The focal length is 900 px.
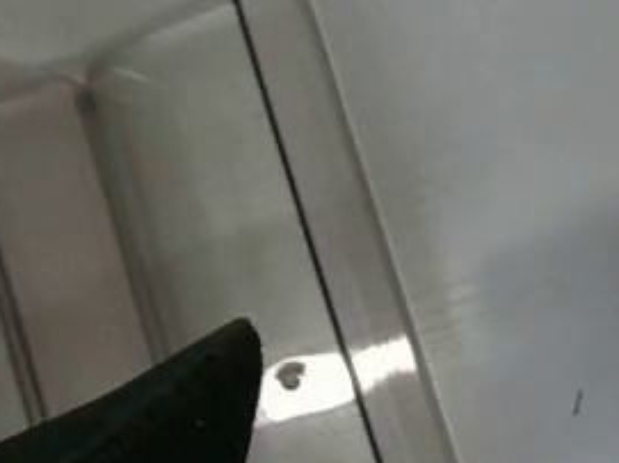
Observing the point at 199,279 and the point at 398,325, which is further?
the point at 199,279

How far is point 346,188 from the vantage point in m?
0.27

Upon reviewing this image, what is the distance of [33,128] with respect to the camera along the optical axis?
0.993 feet

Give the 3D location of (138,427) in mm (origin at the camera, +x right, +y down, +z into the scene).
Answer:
(-18, 22, 104)

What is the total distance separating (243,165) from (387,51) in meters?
0.06

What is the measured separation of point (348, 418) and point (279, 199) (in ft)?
0.22

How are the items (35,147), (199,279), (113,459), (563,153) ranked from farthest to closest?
(35,147), (199,279), (563,153), (113,459)

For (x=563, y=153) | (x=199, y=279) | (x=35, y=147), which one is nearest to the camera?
(x=563, y=153)

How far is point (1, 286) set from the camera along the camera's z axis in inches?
11.99

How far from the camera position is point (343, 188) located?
0.27 meters

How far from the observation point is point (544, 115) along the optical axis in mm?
246

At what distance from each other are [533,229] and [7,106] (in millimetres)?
172

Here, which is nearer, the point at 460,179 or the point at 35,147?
the point at 460,179

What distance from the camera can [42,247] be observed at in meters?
0.30

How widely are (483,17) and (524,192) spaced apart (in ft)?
0.17

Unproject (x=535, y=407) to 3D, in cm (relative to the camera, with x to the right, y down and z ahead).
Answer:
(6.3, 4.9, 24.5)

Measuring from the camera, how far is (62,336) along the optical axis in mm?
297

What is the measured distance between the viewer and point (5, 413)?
0.992 ft

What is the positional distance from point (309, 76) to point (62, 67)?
0.268 feet

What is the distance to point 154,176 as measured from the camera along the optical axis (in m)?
0.29

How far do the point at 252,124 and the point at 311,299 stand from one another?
0.183 ft

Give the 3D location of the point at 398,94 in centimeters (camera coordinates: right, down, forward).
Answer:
(2.6, -4.0, 26.2)

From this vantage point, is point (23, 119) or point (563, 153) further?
point (23, 119)
